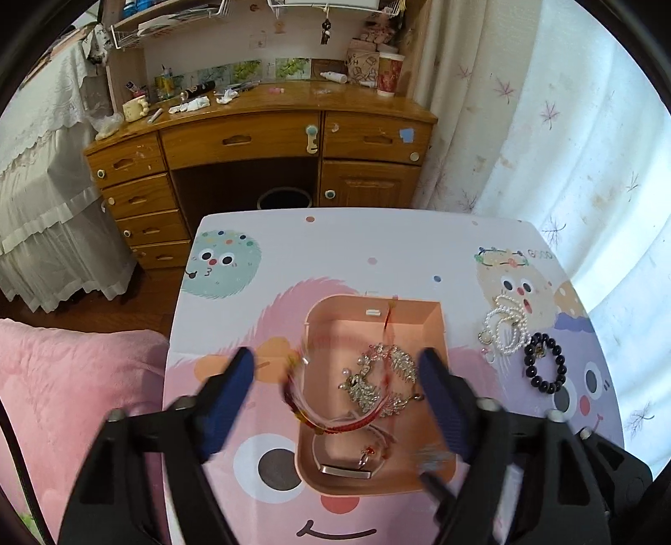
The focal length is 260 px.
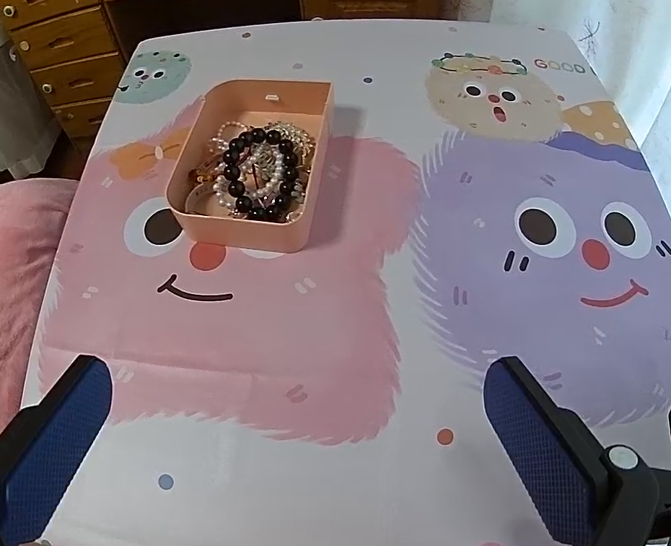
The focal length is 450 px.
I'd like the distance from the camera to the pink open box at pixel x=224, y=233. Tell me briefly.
37.6 centimeters from the camera.
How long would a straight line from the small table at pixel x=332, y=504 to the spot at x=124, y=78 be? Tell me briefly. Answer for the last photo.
approx 56.2 centimeters
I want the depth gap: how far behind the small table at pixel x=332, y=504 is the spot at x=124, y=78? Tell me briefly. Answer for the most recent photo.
Approximately 22.2 centimeters.
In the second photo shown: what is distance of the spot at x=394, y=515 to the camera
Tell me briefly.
Approximately 28.8 centimeters.
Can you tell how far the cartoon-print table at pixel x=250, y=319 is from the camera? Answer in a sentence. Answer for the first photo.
Its depth is about 27.0 centimeters.
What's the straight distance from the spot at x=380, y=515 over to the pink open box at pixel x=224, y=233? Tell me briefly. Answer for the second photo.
Somewhere around 26.3 centimeters.
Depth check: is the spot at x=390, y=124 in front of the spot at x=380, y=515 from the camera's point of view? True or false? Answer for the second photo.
False
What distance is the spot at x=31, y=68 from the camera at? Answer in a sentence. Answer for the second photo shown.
Its depth is about 96.6 centimeters.
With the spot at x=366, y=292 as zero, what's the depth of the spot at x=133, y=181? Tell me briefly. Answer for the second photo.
6.2 centimeters, approximately.
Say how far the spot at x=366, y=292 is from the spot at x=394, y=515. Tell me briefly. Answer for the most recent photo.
Looks like 18.0 centimeters.
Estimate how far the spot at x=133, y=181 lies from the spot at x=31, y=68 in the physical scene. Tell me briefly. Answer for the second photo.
Roughly 97.9 centimeters.
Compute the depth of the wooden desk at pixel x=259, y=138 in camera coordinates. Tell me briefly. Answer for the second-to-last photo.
Roughly 65.0 centimeters.
